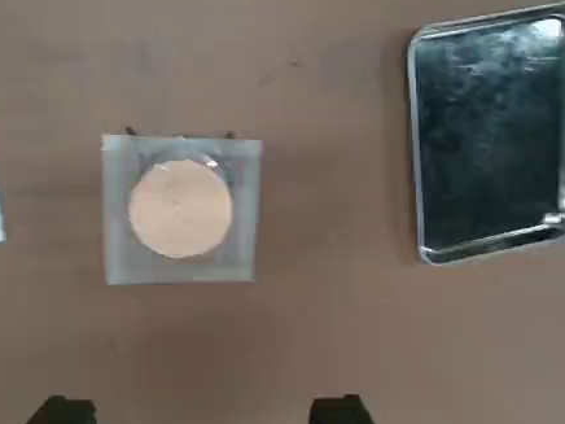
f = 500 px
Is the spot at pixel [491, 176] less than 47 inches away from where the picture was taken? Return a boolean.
True
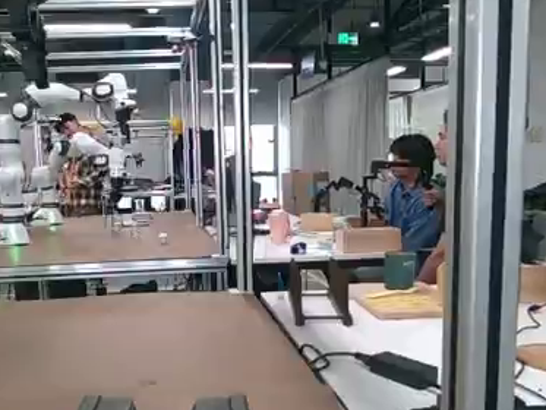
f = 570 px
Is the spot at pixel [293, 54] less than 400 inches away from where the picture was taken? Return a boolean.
True
